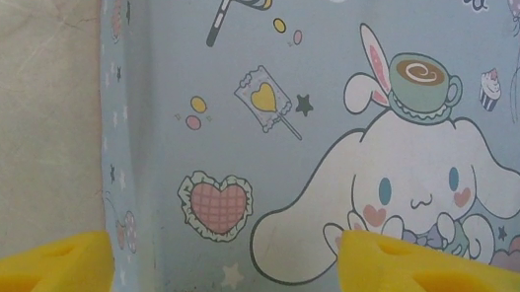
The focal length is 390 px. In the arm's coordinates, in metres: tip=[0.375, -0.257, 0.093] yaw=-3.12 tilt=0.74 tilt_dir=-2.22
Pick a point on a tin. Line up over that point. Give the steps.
Tin: at (307, 94)
Going straight down, the gripper lands at: (225, 251)
Offset right in the picture ≈ 0.023 m
Offset up in the picture ≈ 0.039 m
Picture right, in the arm's axes = (cos(yaw), sin(yaw)) = (cos(-3.12), sin(-3.12)) = (-1.000, -0.022)
Picture up, in the arm's axes = (-sin(yaw), cos(yaw)) = (0.022, -1.000)
Move = offset right · picture right + offset up · picture up = 0.023 · (-1.000, -0.022) + 0.039 · (0.022, -1.000) = (-0.022, -0.040) m
Target = tip + move = (0.375, -0.257) + (-0.022, -0.040) = (0.353, -0.297) m
Length of the move = √((-0.022)² + (-0.040)²) = 0.046 m
Lined up to begin with (within 0.02 m)? 0.046 ≥ 0.02, so no
